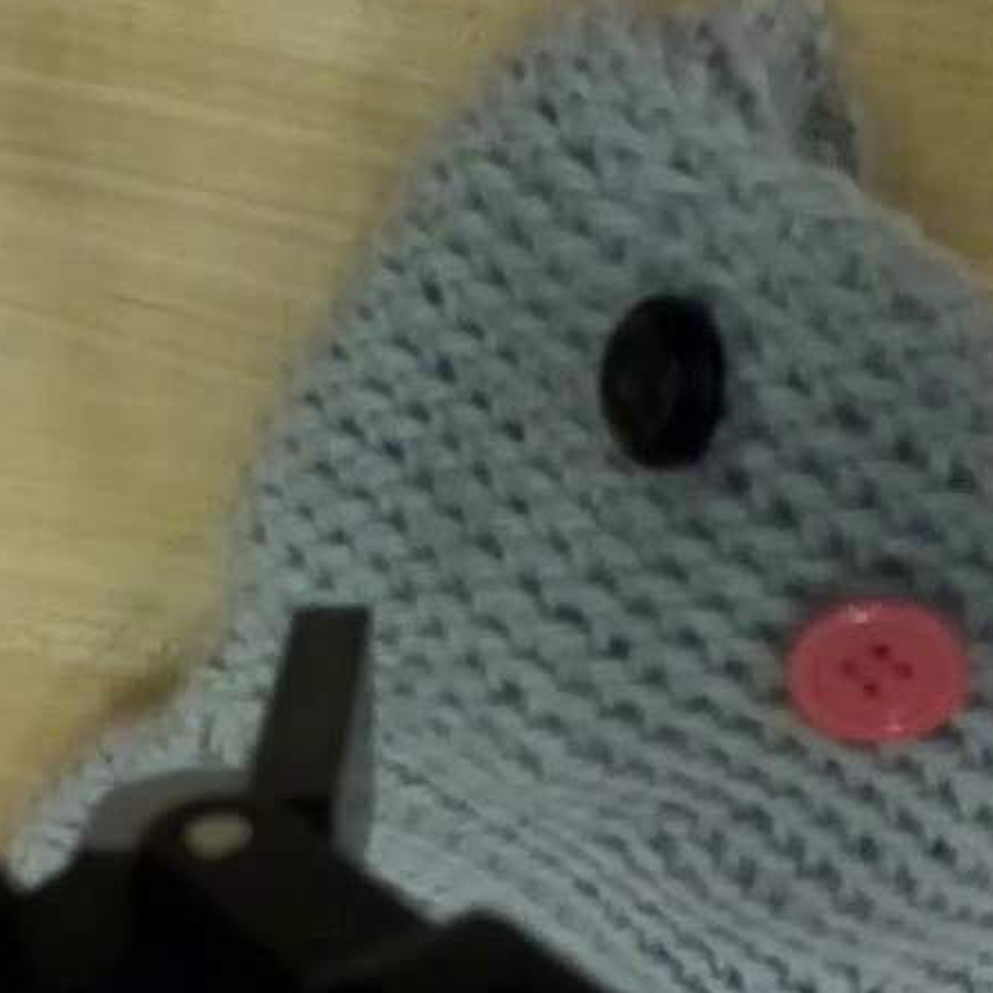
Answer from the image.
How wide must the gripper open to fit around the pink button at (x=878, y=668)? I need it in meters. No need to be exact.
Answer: ~0.02 m
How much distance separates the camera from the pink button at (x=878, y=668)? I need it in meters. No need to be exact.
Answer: ~0.18 m
